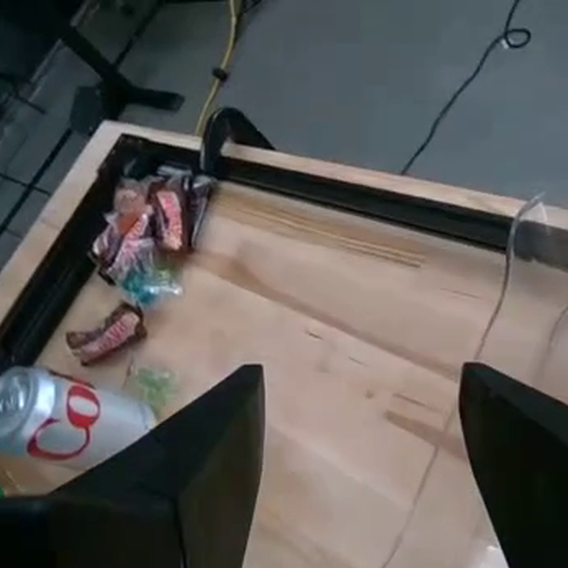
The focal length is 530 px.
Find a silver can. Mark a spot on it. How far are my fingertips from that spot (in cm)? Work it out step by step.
Where the fingertips would meet: at (370, 385), depth: about 10.9 cm
Silver can: at (53, 416), depth: about 36.7 cm
Ahead = object depth - fingertip depth = 36.7 - 10.9 = 25.8 cm
Right of the fingertips: about -19.6 cm
Down from the fingertips: about 6.6 cm
Straight-line distance = sqrt(ahead^2 + right^2 + down^2) = sqrt(25.8^2 + (-19.6)^2 + 6.6^2) = 33.1 cm
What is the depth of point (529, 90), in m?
1.50
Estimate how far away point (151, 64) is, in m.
2.63
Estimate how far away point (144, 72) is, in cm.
262.1
